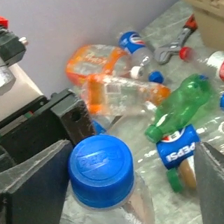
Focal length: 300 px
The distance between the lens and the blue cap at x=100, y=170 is 13.1 centimeters.
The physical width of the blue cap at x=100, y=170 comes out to 2.7 centimeters.
